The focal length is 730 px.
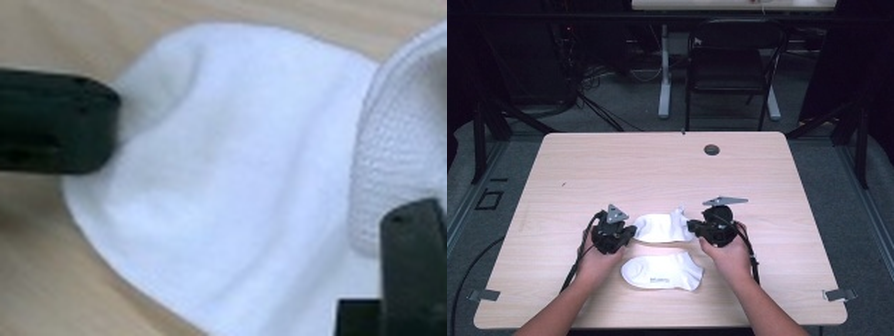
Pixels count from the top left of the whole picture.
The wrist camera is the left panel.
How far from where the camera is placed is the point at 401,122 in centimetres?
12.5

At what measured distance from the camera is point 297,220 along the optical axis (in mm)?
188

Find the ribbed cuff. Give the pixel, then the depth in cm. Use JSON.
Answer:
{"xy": [445, 99], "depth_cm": 12.5}

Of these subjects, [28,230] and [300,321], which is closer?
[300,321]

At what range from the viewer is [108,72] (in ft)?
0.859

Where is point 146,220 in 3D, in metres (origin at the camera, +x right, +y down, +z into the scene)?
(-0.020, 0.015, 0.213)

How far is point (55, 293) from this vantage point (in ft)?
0.716

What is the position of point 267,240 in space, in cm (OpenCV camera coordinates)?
(1.2, 1.9, 19.0)

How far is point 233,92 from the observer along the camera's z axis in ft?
0.714

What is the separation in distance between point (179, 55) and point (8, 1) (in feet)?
0.362

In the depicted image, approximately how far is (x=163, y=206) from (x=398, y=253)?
129 millimetres

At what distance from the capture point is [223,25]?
0.775 feet

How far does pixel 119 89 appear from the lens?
239 millimetres

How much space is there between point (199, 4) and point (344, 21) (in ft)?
0.187

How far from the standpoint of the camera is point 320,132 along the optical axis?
0.197 meters

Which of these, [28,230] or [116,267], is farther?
[28,230]

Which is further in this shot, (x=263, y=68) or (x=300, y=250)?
(x=263, y=68)

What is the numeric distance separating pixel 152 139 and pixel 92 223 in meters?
0.029
